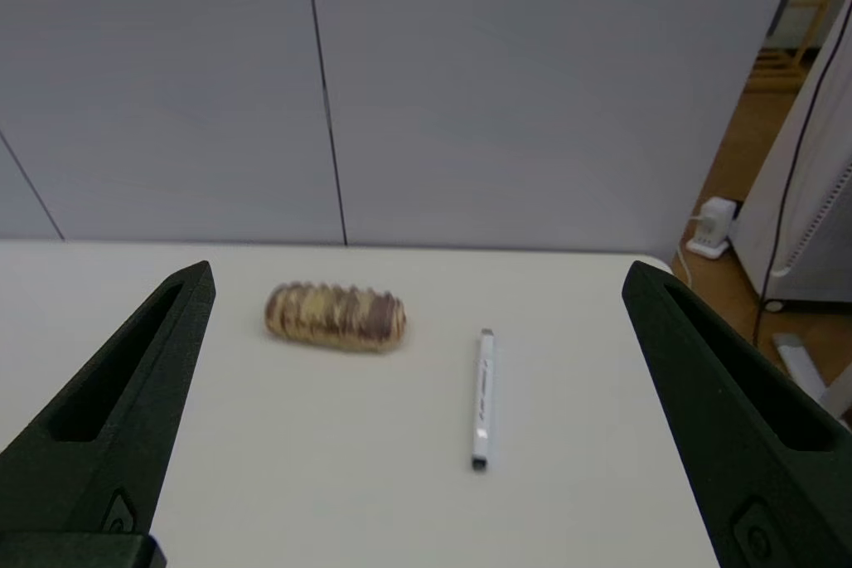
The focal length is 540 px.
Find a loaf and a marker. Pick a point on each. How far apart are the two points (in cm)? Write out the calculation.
Loaf: at (335, 315), depth ≈ 56.1 cm
Marker: at (481, 398), depth ≈ 52.1 cm
Difference in the image plane ≈ 16.5 cm
Depth difference = 56.1 - 52.1 = 4.0 cm
Straight-line distance = sqrt(difference in the image plane^2 + depth difference^2) = sqrt(16.5^2 + 4.0^2) = 17.0 cm
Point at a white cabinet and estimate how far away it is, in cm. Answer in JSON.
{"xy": [830, 167], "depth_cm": 127.4}
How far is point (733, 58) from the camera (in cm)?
49.2
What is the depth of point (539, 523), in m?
0.436
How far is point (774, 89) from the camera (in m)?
2.474
